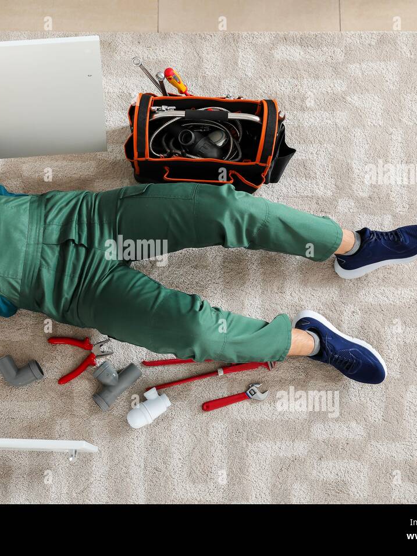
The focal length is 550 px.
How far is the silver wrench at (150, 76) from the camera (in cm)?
160.5
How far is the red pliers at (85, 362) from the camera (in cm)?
175.9
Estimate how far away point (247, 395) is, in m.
1.74
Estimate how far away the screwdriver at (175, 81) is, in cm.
164.7
